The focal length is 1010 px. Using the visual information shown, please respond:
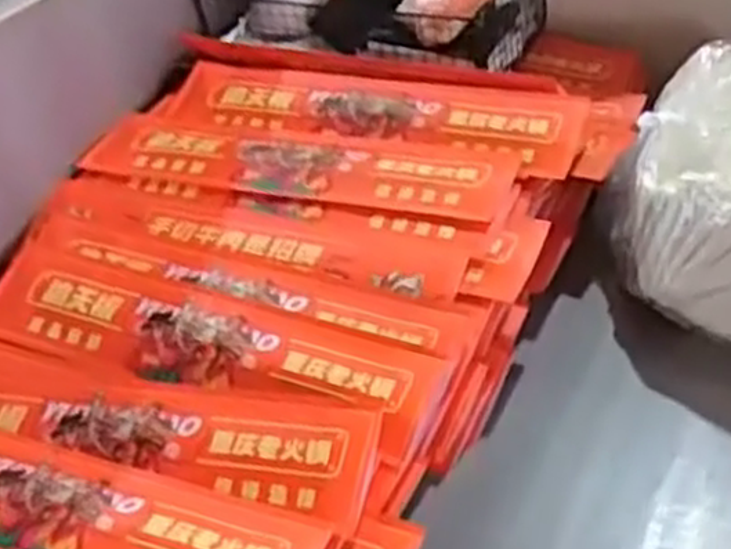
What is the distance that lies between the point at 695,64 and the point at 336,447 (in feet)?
1.348

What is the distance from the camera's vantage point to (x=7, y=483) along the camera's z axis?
605 millimetres

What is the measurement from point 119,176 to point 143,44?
135 millimetres

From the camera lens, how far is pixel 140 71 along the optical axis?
0.847m

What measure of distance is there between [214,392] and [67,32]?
317 millimetres

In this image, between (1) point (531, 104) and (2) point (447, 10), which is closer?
(1) point (531, 104)

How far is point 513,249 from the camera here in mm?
648

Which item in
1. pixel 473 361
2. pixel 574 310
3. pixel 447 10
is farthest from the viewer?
pixel 447 10

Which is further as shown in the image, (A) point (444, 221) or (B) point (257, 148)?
(B) point (257, 148)

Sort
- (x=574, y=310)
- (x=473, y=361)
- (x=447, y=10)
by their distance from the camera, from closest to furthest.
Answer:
(x=473, y=361), (x=574, y=310), (x=447, y=10)

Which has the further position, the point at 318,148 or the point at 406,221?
the point at 318,148

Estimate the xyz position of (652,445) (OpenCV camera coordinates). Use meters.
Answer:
(0.176, 0.105, 0.607)

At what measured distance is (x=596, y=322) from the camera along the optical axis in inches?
27.44

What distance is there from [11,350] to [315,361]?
217 millimetres

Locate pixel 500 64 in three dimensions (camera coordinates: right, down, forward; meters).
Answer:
(0.110, -0.170, 0.807)

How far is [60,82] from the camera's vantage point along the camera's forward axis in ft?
2.531

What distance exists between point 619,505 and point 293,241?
0.900 ft

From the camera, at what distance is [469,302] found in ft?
2.067

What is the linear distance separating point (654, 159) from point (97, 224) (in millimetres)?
397

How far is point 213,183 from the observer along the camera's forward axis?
74.8 cm

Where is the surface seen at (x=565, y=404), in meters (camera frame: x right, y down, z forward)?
(0.128, 0.083, 0.636)

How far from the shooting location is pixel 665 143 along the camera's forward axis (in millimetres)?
686

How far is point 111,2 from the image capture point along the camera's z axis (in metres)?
0.810
